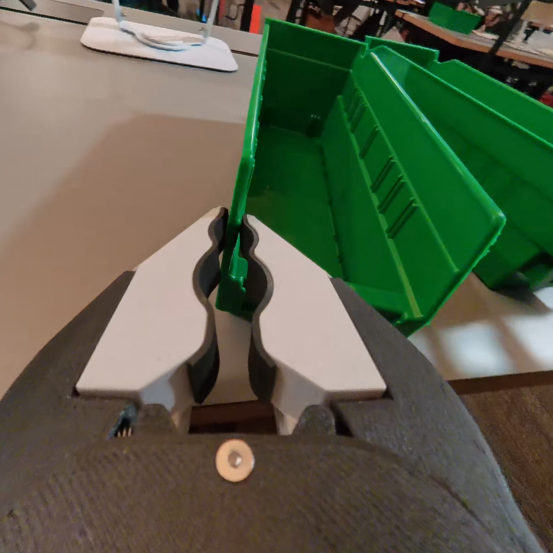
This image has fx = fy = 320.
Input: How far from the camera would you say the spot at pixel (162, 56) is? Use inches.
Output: 16.1 in
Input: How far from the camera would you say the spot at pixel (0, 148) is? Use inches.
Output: 8.4 in
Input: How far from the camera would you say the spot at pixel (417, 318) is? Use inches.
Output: 6.2 in
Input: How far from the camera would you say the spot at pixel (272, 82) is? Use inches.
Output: 12.6 in
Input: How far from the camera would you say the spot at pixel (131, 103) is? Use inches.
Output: 12.3 in
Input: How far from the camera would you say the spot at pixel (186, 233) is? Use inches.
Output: 4.3 in
